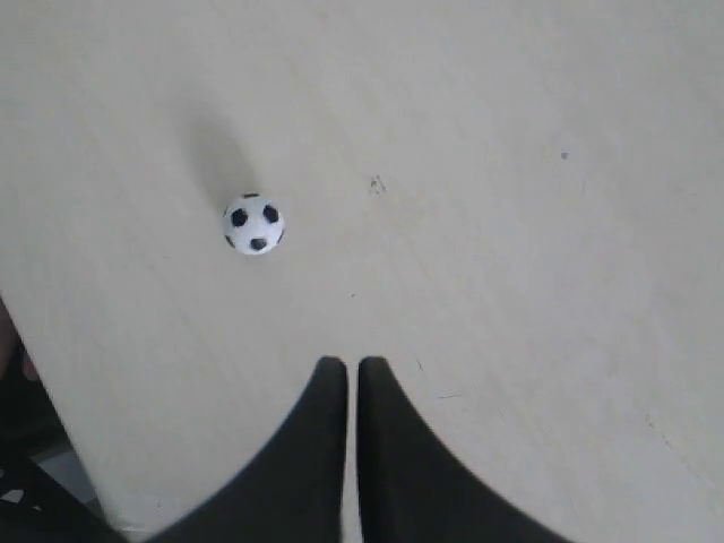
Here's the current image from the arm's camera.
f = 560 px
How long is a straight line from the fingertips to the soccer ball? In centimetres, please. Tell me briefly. approx 23.0 cm
